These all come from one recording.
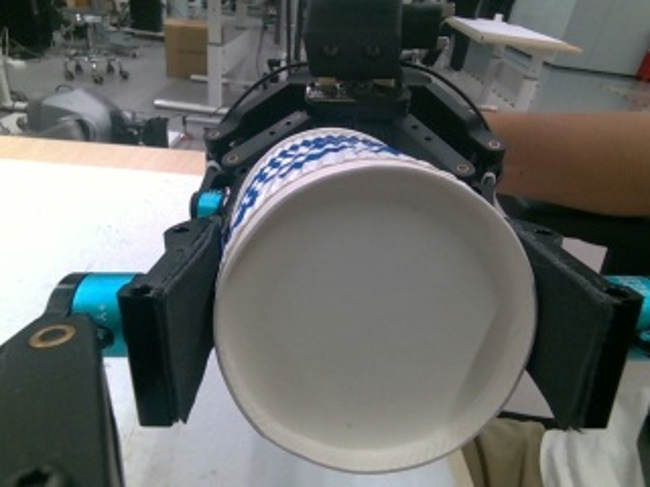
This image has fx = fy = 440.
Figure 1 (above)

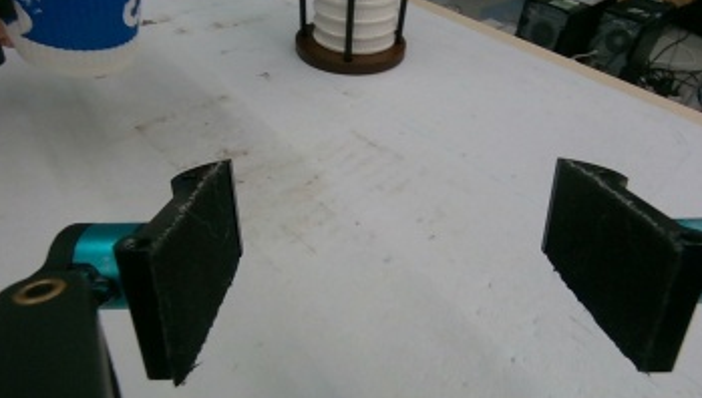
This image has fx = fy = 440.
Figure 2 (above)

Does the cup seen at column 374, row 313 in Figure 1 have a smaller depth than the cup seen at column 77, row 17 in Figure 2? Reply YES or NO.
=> YES
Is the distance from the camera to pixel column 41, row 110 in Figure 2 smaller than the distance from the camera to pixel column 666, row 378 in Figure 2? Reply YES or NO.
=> NO
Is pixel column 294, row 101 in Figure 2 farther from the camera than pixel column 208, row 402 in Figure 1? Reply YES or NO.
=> YES
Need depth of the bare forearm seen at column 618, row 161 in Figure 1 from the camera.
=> approx. 0.320 m
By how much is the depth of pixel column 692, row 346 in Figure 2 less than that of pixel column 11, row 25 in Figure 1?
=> 3.065 m
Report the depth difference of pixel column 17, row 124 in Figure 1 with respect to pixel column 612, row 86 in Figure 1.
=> approx. -2.530 m
